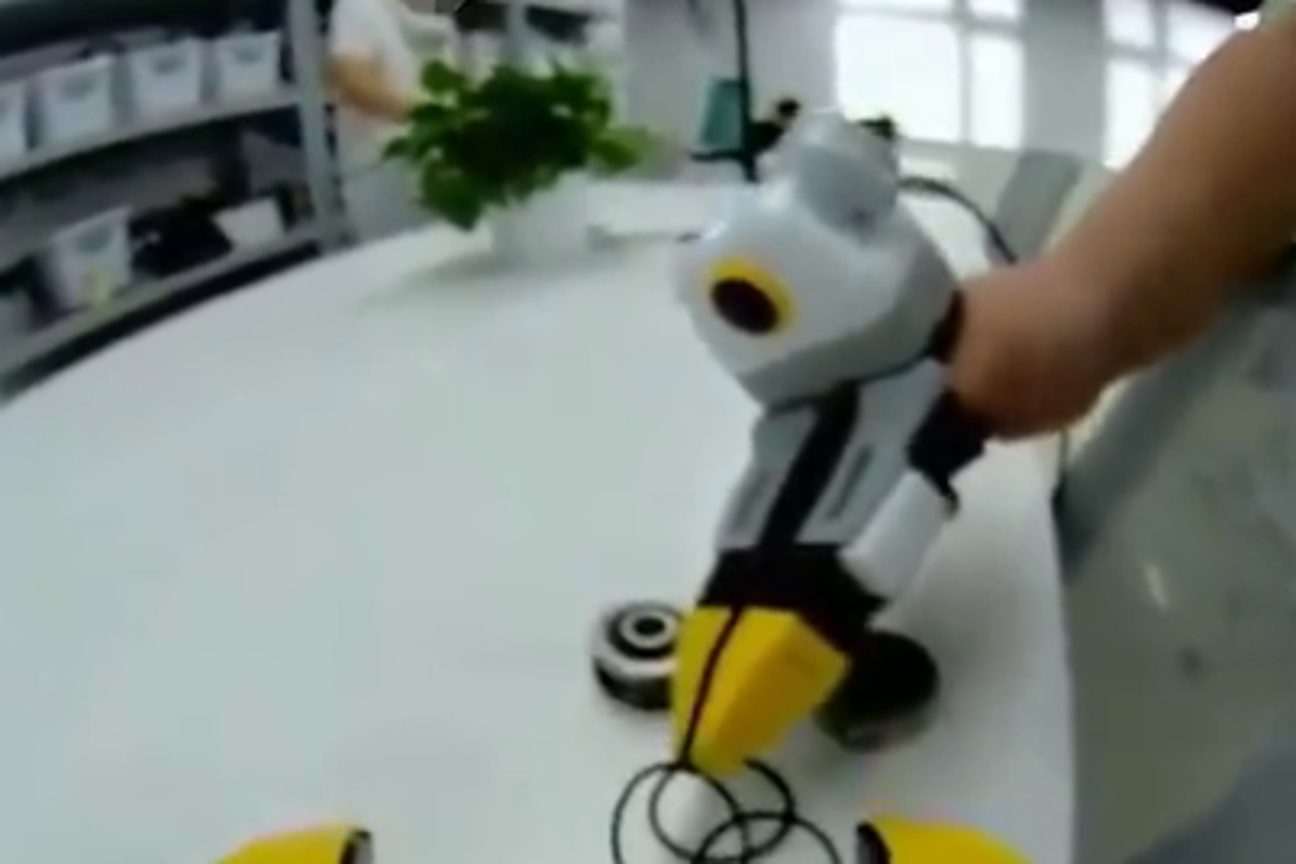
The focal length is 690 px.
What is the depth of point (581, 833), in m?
0.191
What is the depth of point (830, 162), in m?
0.176
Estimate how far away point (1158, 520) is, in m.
0.251
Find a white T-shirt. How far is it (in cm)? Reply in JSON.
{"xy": [375, 27], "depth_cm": 131.1}
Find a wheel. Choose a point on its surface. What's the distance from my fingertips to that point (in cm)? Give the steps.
Where the fingertips would meet: at (623, 834), depth ≈ 11.6 cm
Wheel: at (639, 633), depth ≈ 24.0 cm
Ahead = object depth - fingertip depth = 24.0 - 11.6 = 12.4 cm
Right of the fingertips ≈ 0.9 cm
Down from the fingertips ≈ -1.6 cm
Straight-line distance = sqrt(ahead^2 + right^2 + down^2) = sqrt(12.4^2 + 0.9^2 + (-1.6)^2) = 12.5 cm
